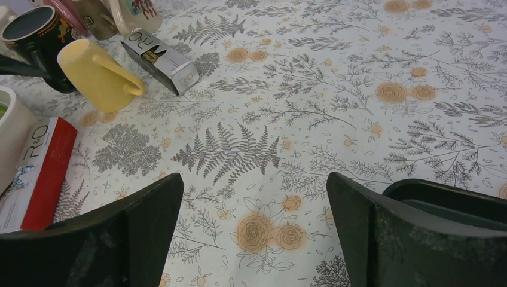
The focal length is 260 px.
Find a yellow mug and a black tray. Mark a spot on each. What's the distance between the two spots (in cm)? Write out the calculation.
Yellow mug: at (108, 85), depth ~ 41.9 cm
Black tray: at (472, 208), depth ~ 25.6 cm
Difference in the image plane ~ 48.6 cm
Depth difference = 41.9 - 25.6 = 16.3 cm
Total distance = sqrt(difference in the image plane**2 + depth difference**2) = sqrt(48.6**2 + 16.3**2) = 51.3 cm
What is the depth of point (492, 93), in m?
0.33
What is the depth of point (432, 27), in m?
0.41
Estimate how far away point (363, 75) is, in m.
0.39
